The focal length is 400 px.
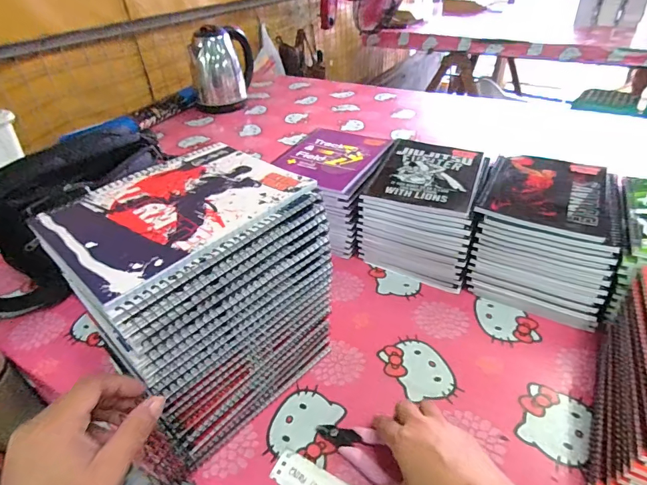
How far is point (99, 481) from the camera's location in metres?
0.238

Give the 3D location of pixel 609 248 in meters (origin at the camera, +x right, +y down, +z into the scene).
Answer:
(0.330, 0.007, 0.457)

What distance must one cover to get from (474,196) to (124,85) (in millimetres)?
1088

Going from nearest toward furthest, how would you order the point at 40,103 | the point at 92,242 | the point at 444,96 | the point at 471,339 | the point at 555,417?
the point at 92,242 < the point at 555,417 < the point at 471,339 < the point at 40,103 < the point at 444,96

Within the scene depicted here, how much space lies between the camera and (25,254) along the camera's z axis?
0.582 m

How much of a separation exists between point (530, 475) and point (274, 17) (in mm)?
1710

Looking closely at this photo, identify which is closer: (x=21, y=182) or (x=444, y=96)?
(x=21, y=182)

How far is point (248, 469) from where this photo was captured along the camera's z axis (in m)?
0.386

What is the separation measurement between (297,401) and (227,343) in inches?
5.67

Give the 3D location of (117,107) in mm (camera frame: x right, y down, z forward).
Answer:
(-613, -402, 1181)

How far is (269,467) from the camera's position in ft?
1.265

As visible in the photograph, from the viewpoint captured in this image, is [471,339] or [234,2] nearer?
[471,339]

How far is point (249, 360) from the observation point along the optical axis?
376mm

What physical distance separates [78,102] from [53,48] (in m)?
0.148

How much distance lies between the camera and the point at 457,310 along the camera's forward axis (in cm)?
53.3

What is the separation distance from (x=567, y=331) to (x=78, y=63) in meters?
1.226

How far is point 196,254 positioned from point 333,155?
1.376ft

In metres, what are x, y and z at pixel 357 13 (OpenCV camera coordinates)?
(0.147, -1.000, 1.730)

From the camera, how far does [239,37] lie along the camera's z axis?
46.44 inches

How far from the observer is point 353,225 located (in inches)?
23.37

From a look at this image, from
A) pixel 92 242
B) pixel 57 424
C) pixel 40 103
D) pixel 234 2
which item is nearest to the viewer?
pixel 57 424

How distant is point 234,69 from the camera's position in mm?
1168

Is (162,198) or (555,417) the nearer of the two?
(162,198)
